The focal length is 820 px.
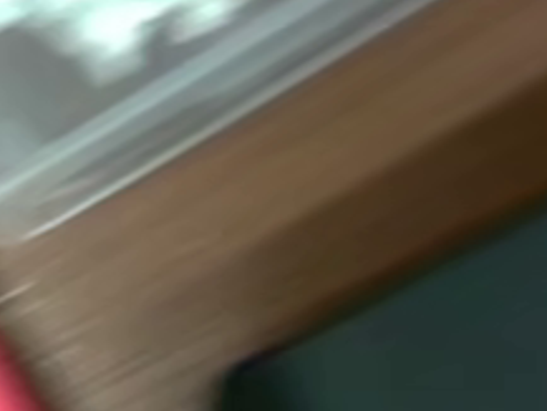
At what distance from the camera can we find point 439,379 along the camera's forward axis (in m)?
0.317

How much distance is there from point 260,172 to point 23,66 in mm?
106

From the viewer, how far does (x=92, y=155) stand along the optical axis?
1.062ft

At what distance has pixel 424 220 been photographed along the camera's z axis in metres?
0.318

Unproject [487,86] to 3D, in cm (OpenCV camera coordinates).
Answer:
(7.2, -4.2, 31.4)

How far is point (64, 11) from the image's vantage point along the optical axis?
299mm

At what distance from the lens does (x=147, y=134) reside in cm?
32.0

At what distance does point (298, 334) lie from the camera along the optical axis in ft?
1.060

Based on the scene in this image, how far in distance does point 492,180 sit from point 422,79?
0.140 ft

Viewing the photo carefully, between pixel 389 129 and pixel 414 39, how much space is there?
0.111 ft

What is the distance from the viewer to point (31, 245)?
1.090 ft

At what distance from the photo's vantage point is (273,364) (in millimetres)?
321

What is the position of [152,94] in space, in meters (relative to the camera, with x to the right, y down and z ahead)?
(-0.033, -0.030, 0.223)

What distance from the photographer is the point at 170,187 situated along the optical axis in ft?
1.070

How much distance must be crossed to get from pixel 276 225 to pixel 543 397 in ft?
0.344

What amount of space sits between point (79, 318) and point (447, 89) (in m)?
0.165

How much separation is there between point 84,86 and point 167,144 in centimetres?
4.2

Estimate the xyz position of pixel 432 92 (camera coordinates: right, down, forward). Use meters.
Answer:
(0.054, -0.041, 0.316)
